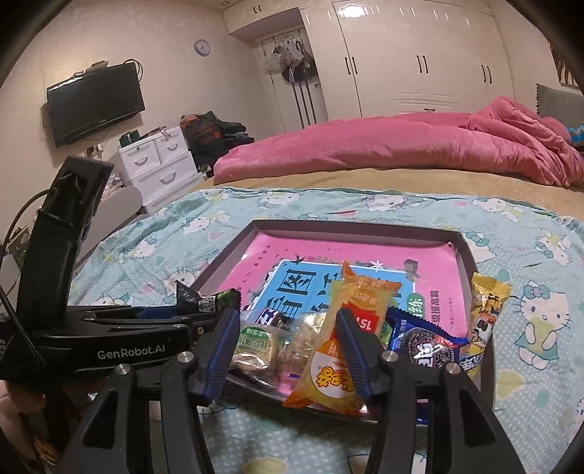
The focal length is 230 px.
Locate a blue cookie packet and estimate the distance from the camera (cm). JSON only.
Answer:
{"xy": [423, 339], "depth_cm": 11.6}

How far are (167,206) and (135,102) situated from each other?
1.44m

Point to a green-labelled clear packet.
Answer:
[256,339]

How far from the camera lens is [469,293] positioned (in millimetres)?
173

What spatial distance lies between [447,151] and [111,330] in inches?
27.67

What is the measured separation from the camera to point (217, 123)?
1.73 m

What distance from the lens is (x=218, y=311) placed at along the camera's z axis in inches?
6.17

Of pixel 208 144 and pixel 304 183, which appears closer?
pixel 304 183

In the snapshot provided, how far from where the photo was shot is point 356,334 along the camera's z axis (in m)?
0.09

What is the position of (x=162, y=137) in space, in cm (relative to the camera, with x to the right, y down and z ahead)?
(-86.7, -80.3, 119.5)

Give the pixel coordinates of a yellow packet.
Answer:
(485, 310)

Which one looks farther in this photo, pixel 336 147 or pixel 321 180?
pixel 336 147

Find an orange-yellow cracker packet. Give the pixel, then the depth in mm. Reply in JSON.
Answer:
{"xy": [330, 376], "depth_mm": 113}

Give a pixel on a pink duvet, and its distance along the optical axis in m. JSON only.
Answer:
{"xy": [402, 150], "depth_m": 0.487}

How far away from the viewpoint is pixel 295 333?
16.6 cm

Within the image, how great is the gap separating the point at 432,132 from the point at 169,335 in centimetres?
71.4

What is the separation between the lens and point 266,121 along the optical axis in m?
2.79

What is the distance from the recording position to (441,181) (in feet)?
1.31

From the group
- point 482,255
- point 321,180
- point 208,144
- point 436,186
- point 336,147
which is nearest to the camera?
point 482,255

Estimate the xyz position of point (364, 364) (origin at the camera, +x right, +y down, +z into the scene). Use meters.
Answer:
(0.029, 0.042, 0.075)

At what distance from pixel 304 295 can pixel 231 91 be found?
9.147ft

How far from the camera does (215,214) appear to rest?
1.579ft
